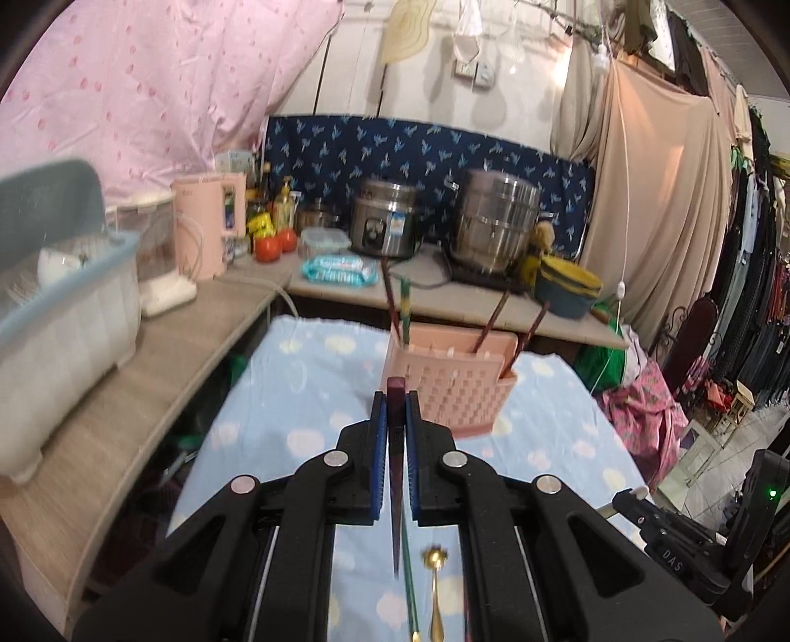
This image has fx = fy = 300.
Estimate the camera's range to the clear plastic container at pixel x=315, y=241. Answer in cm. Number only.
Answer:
87.3
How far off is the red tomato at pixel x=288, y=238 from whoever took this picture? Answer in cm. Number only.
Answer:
91.9
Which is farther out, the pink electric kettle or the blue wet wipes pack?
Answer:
blue wet wipes pack
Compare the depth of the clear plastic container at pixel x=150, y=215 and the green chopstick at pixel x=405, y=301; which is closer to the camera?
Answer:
green chopstick
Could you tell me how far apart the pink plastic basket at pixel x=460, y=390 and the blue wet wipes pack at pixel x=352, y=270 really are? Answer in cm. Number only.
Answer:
50.0
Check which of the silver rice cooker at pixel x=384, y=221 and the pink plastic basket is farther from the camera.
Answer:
silver rice cooker
